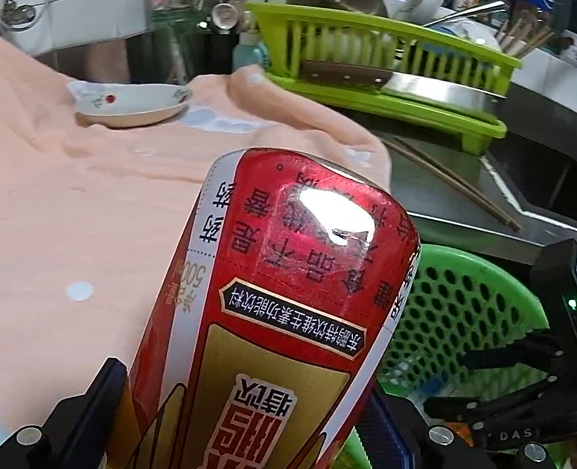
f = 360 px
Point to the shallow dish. (x=132, y=104)
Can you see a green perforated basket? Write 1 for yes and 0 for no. 1
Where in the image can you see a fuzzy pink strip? No fuzzy pink strip in view.
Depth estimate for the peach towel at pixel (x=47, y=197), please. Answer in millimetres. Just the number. 305
